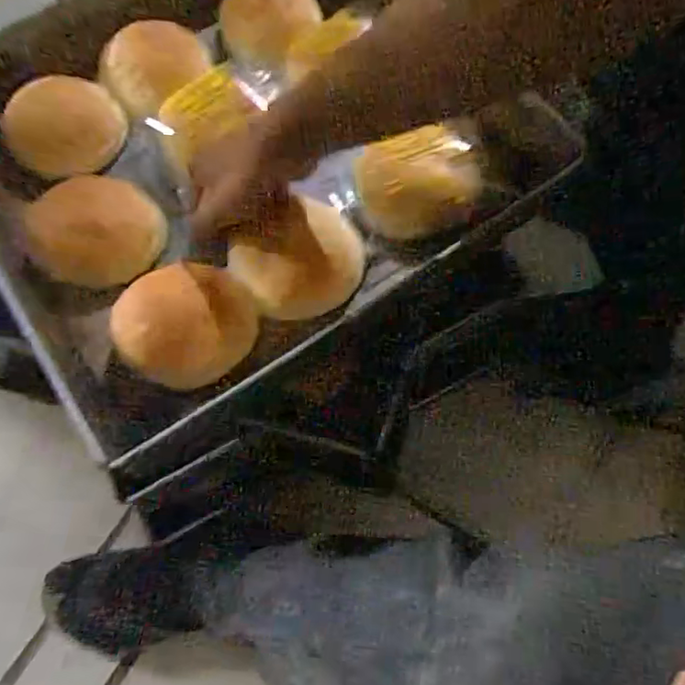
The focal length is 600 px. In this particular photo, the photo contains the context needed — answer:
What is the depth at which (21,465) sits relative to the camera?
0.873m

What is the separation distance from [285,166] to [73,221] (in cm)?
18.0

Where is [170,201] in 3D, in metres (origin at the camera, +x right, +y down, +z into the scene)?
(-0.158, -0.129, 0.554)

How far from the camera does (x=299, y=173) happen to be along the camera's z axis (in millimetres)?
459

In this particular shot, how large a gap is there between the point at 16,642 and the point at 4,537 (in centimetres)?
14.8

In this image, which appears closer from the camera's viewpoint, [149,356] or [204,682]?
[149,356]

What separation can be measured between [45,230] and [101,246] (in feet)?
0.140

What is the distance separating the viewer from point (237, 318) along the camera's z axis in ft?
1.483

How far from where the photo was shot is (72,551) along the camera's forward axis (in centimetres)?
82.6

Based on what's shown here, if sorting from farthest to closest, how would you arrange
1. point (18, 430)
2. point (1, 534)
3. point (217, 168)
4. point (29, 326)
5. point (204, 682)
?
1. point (18, 430)
2. point (1, 534)
3. point (204, 682)
4. point (217, 168)
5. point (29, 326)

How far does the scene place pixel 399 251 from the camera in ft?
1.593

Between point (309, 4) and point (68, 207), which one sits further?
point (309, 4)

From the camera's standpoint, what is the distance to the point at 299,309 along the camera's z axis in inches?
18.32

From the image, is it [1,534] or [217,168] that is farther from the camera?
[1,534]

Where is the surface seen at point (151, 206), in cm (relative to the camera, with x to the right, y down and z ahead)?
(-16.3, -11.7, 51.7)

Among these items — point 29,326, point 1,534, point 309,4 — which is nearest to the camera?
point 29,326

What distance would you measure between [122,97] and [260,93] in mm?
133

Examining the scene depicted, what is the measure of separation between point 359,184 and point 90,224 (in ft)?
0.725

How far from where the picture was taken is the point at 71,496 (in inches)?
34.71

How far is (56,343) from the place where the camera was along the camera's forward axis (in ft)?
1.379

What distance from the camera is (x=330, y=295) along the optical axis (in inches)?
18.61

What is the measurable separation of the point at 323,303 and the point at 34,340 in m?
0.207

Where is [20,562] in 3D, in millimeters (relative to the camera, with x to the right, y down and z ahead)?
(-421, 288, 791)
